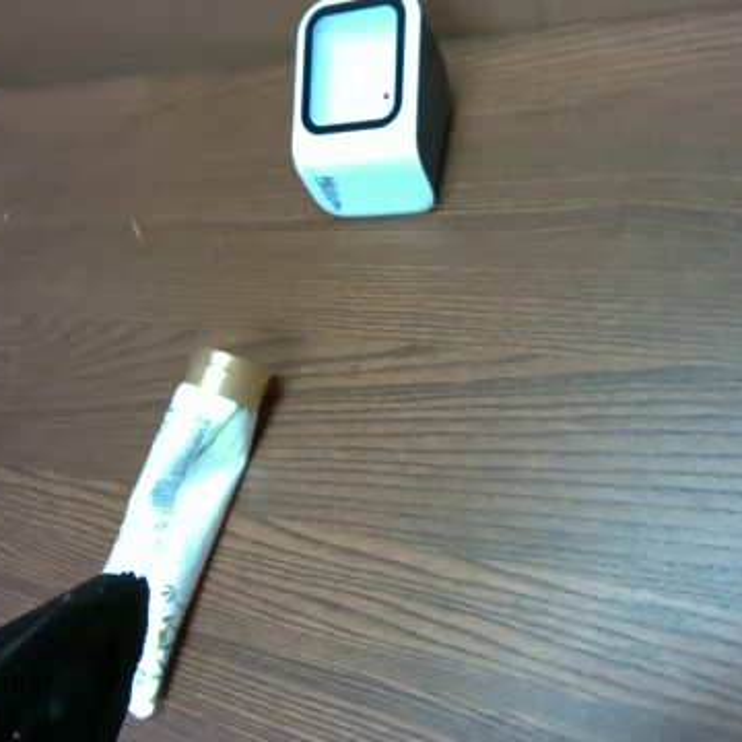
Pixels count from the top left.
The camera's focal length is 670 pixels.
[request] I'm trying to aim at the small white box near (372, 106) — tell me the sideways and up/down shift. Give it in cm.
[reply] left 5.7, up 4.7
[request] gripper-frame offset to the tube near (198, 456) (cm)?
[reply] left 15.7, down 14.2, forward 26.6
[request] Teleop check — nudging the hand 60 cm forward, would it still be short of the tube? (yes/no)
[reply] no
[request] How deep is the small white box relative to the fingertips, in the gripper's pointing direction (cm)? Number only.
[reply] 37.4
